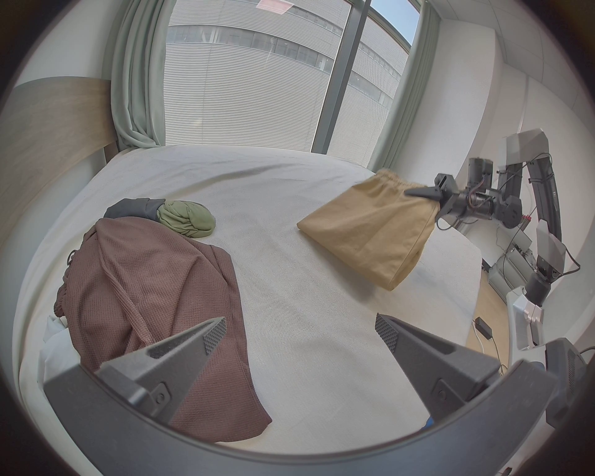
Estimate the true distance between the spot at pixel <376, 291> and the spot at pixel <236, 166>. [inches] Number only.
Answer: 26.5
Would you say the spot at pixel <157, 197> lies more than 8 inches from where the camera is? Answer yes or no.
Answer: Yes
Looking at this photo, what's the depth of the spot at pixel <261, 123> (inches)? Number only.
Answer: 42.6
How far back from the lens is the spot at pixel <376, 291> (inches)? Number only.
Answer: 11.8
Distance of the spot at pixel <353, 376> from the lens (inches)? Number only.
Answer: 6.7
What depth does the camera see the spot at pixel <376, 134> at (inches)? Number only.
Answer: 59.0
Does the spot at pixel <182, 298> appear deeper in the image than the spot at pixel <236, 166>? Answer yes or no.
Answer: No
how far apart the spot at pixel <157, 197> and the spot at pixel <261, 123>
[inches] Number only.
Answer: 42.8
